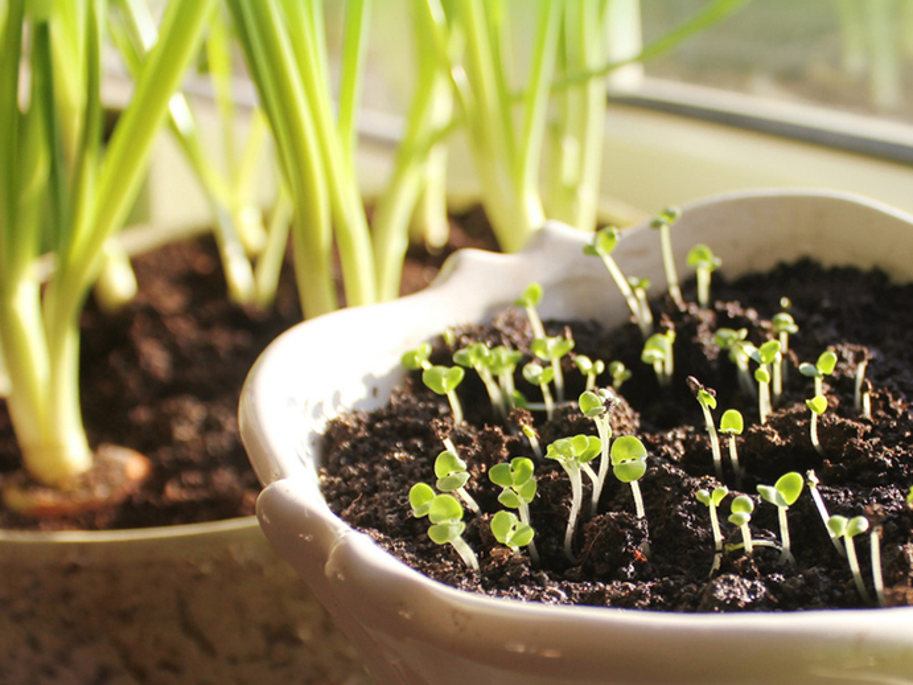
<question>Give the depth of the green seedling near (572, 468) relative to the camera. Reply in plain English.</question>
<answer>Looks like 23.7cm.</answer>
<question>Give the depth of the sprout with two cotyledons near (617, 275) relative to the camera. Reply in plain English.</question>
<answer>Looks like 30.4cm.</answer>
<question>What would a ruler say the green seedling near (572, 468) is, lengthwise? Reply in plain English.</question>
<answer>It measures roughly 2.1cm.</answer>
